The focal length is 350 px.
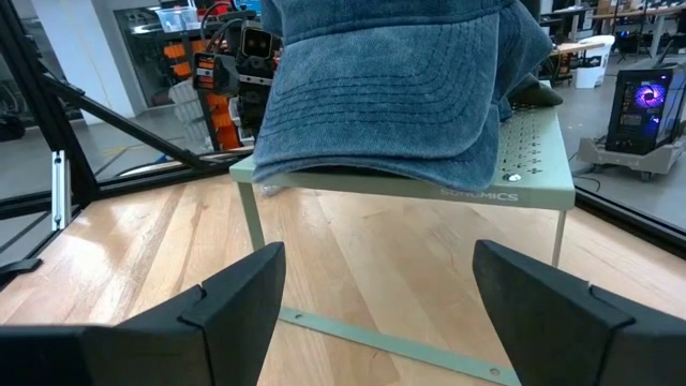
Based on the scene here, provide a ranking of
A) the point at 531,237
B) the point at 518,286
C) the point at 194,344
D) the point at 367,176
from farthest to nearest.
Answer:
the point at 531,237 → the point at 367,176 → the point at 518,286 → the point at 194,344

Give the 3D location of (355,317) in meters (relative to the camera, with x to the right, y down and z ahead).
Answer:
(0.009, 0.102, 0.289)

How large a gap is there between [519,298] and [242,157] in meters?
0.589

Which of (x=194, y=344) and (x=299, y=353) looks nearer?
(x=194, y=344)

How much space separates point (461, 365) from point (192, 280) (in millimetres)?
256

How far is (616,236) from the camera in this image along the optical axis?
0.359 m

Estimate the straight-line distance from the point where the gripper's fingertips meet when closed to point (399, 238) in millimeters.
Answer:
279

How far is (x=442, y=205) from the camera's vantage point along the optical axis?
43.1cm

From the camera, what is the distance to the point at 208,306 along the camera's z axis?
6.4 cm

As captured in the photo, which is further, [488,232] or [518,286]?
[488,232]

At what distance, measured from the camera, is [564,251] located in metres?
0.349

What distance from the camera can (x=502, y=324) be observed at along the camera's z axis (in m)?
0.090

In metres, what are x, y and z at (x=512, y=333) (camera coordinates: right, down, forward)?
(0.042, 0.034, 0.085)

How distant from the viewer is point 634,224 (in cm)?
38.8

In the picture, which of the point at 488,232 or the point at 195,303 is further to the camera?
the point at 488,232

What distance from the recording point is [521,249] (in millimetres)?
349

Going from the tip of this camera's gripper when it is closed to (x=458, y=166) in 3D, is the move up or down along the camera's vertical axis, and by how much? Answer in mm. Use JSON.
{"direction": "up", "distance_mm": 34}

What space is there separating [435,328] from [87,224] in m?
0.450

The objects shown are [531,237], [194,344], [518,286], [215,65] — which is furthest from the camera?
[215,65]

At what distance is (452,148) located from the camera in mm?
189

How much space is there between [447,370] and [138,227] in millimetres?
393

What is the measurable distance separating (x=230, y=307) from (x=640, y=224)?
47.1cm

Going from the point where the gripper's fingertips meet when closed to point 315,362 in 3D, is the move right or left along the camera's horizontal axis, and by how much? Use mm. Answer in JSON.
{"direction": "left", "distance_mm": 32}

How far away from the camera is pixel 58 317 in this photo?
31.0cm

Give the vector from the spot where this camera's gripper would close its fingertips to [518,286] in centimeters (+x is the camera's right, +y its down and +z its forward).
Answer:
(3.1, 0.3, -2.7)

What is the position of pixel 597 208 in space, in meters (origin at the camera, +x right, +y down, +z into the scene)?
(0.314, 0.017, 0.427)

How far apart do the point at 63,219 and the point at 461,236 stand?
0.520 metres
